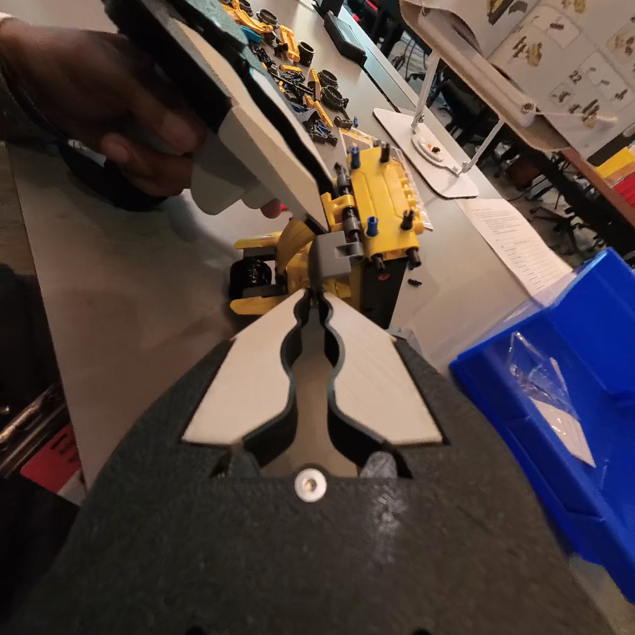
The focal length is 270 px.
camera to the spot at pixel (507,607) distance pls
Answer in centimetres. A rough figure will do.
4 cm
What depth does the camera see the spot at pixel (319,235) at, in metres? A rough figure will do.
0.14 m
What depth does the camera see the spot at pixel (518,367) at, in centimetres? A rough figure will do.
30 cm
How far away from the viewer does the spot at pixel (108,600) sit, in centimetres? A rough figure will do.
4 cm
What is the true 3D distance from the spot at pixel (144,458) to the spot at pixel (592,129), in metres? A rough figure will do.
0.52 m
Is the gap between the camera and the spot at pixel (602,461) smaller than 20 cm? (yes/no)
no
